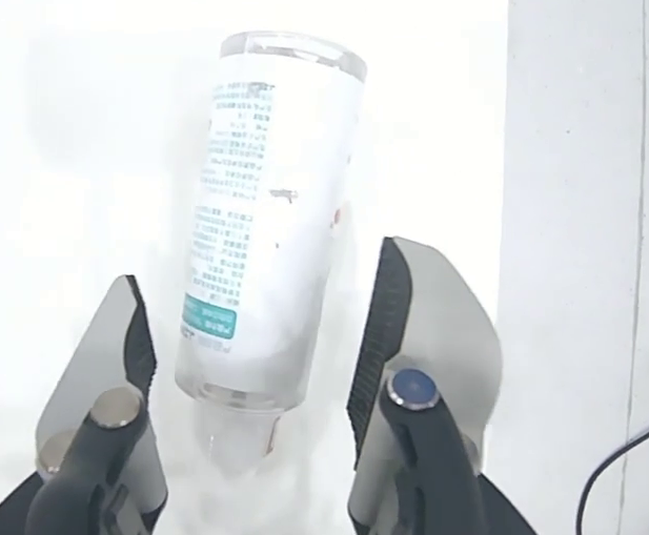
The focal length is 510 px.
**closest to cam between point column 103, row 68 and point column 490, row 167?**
Point column 103, row 68 is in front.

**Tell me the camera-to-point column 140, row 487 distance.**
Looks like 83 mm.

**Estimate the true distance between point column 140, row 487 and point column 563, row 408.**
Straight line: 886 mm.

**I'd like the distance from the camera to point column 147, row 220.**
Roughly 156 mm from the viewpoint.

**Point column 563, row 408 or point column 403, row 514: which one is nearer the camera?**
point column 403, row 514

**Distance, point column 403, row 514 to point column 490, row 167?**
roughly 122 mm

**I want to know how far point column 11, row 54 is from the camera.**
It's 141 mm away.

